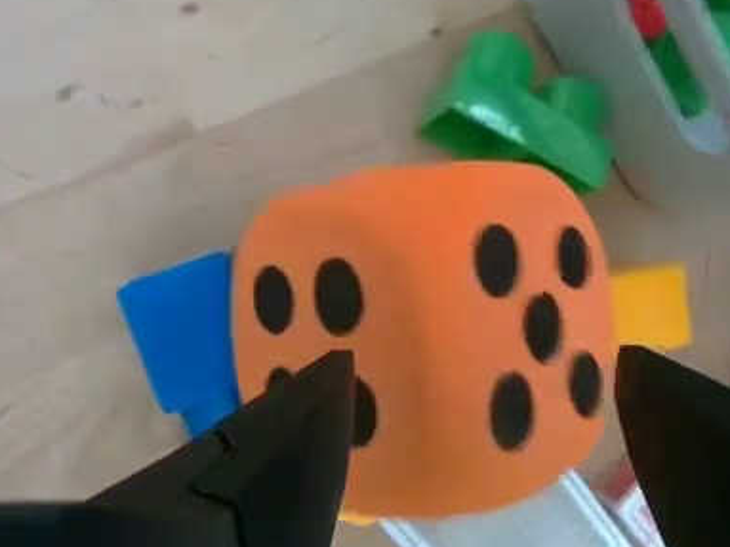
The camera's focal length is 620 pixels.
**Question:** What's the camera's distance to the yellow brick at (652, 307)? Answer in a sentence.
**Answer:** Looking through the camera, the yellow brick at (652, 307) is about 8.4 inches away.

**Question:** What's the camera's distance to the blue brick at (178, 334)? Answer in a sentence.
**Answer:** Looking through the camera, the blue brick at (178, 334) is about 6.8 inches away.

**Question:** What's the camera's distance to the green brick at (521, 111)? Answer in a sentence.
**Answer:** Looking through the camera, the green brick at (521, 111) is about 7.8 inches away.

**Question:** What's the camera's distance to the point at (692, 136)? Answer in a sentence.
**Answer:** Looking through the camera, the point at (692, 136) is about 7.6 inches away.

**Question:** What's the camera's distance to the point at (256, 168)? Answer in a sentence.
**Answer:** Looking through the camera, the point at (256, 168) is about 8.3 inches away.

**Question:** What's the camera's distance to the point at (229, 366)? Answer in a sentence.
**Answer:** Looking through the camera, the point at (229, 366) is about 6.9 inches away.

